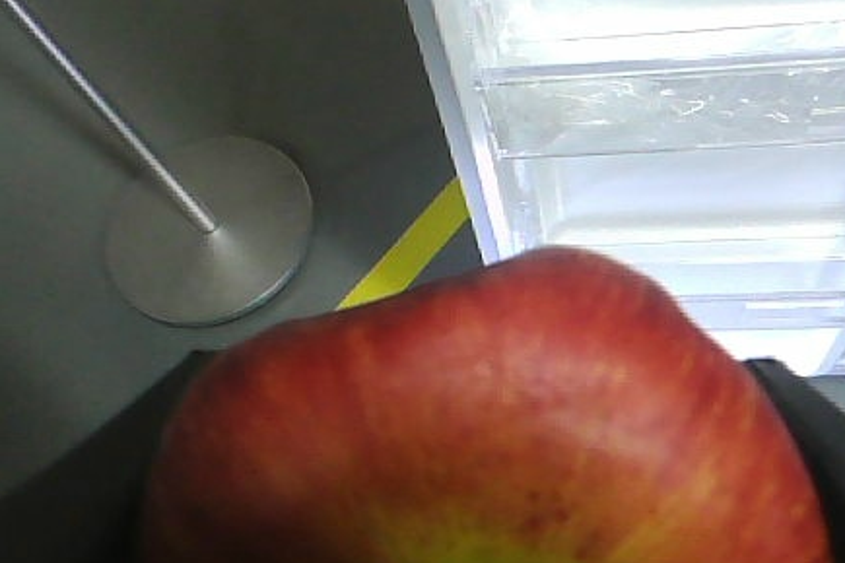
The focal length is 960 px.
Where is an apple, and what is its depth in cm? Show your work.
Position in the image: (494, 497)
Opposite edges: (154, 464), (803, 464)
Apparent span = 803 − 154 = 649 px
Real span ≈ 5.9 cm
Depth = focal length × real span / apparent span = 960 × 5.9 / 649 = 8.7 cm
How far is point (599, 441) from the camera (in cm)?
8.1
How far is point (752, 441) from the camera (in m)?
0.086
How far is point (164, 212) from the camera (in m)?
1.275
